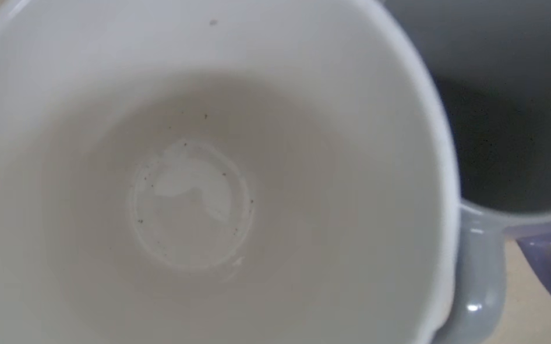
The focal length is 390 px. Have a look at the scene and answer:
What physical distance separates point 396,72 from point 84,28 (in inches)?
2.09

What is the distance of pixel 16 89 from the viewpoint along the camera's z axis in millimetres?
61

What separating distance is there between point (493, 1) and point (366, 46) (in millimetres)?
100

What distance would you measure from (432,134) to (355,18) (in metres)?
0.021

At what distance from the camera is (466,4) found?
5.90 inches

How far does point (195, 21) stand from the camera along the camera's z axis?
0.076 m

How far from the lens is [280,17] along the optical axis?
0.074 m

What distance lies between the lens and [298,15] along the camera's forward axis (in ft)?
0.239

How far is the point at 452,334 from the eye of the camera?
0.132 m

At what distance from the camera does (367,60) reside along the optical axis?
0.071m

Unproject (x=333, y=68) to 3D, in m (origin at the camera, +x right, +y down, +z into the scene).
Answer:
(0.010, -0.018, 0.077)

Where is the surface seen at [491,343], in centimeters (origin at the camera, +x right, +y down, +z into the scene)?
(11.2, 8.7, 23.9)

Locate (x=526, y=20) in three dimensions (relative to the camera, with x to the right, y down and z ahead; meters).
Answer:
(0.077, -0.045, 0.149)

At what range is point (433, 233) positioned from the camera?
6.8 centimetres

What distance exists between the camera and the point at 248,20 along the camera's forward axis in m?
0.077
